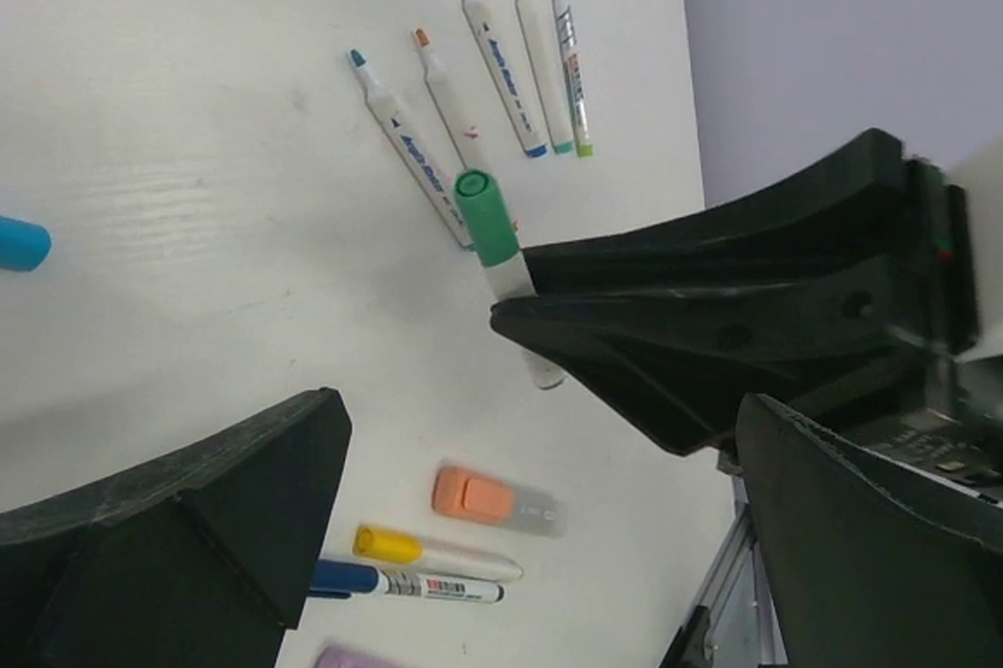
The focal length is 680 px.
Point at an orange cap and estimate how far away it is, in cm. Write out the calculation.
Location: (466, 496)
Edge pixels: (468, 519), (479, 474)
Size in pixels = sqrt((479 - 468)^2 + (519 - 474)^2) = 46 px
Actual size: about 2.2 cm
Distance = focal length * actual size / size in pixels = 680 * 2.2 / 46 = 32.5 cm
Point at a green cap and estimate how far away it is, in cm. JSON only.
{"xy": [480, 204], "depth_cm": 18.0}
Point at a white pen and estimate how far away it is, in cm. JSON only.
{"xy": [549, 90], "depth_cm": 41.4}
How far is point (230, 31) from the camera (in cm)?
23.1
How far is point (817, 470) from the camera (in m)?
0.104
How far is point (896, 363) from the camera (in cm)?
15.6
